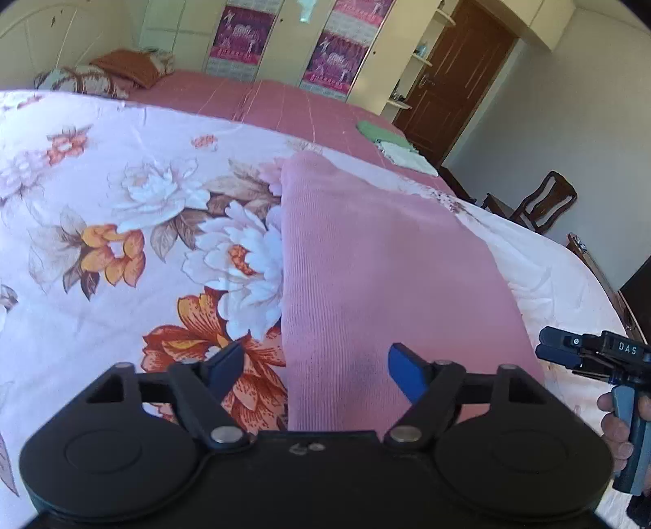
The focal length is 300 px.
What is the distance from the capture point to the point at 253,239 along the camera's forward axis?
0.787 feet

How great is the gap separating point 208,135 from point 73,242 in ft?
0.71

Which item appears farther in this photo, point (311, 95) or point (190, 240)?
point (311, 95)

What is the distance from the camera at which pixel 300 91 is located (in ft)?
5.14

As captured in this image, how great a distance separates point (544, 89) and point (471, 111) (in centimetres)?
94.7

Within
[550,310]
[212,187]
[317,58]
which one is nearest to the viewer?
[212,187]

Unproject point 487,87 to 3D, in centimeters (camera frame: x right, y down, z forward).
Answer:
(185.4, -206.3, 244.8)

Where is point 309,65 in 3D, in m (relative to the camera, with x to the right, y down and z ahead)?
(-0.062, -1.610, 1.906)

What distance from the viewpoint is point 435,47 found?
6.984 feet

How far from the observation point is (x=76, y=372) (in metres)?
0.12

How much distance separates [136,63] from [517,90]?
10.783ft

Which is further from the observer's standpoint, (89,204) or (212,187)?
(212,187)

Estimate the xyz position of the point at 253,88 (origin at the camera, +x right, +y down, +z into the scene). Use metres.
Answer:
(-0.348, -1.025, 1.400)

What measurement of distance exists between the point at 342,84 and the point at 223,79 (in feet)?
3.36

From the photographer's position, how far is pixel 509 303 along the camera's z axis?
27.3 cm

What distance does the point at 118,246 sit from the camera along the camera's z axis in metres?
0.19

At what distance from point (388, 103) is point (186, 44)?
1828 mm

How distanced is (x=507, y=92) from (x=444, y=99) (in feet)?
2.44

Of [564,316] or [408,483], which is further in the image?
[564,316]

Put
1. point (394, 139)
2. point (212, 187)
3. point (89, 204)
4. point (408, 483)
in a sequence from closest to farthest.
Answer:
1. point (408, 483)
2. point (89, 204)
3. point (212, 187)
4. point (394, 139)

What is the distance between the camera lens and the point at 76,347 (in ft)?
0.43

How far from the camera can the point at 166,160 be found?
0.27 m

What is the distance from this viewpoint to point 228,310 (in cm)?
19.0
